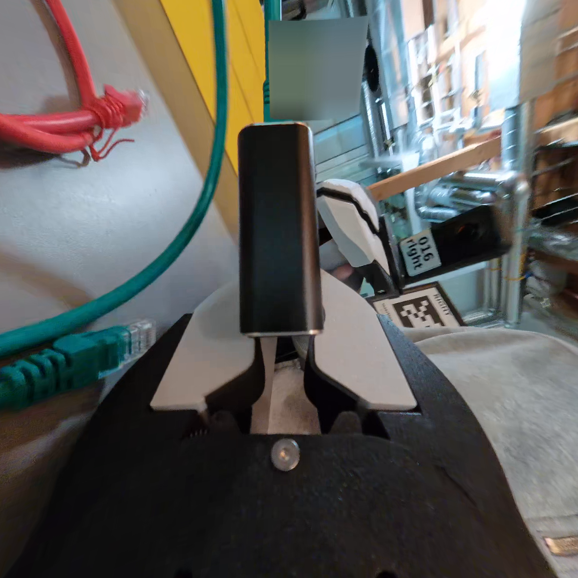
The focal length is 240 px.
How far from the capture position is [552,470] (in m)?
0.191

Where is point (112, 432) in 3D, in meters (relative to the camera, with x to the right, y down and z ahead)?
(-0.042, 0.034, 0.057)

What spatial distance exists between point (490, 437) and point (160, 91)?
41.2 cm

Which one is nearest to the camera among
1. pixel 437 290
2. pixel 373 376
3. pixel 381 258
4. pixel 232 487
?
pixel 232 487

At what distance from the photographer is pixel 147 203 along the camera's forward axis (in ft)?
0.458

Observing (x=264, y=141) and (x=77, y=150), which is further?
(x=77, y=150)

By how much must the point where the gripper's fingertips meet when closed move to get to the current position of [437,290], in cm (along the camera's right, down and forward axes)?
(58.5, 1.5, 80.7)

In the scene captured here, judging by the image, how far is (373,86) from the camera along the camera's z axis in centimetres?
274.3

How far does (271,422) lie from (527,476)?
8.50 inches

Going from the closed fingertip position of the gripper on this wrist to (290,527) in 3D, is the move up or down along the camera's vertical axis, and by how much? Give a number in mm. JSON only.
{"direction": "down", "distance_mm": 50}

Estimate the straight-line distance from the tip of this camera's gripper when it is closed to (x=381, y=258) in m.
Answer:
0.079

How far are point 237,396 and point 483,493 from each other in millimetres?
58

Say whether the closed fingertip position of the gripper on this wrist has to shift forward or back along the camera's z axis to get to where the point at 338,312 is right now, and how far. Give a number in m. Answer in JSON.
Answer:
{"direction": "back", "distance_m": 0.050}

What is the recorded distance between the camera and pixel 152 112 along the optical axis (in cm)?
17.8

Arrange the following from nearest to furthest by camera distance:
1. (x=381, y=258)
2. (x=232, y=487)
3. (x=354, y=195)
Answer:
(x=232, y=487), (x=354, y=195), (x=381, y=258)

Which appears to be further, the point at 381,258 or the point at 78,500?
the point at 381,258

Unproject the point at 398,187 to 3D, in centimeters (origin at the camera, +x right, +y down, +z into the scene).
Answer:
(124.1, -115.2, 275.9)

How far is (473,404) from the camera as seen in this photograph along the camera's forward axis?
0.240 metres

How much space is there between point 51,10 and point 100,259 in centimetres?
12.5

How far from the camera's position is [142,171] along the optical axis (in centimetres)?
14.5

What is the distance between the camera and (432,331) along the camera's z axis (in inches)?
14.61

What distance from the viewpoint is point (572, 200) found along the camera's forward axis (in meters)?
2.457

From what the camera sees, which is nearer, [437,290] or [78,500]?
[78,500]

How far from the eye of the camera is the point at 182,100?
243mm

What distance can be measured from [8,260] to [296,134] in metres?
0.091

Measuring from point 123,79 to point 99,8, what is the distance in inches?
1.86

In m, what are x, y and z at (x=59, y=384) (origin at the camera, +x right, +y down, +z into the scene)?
(-0.061, 0.025, 0.064)
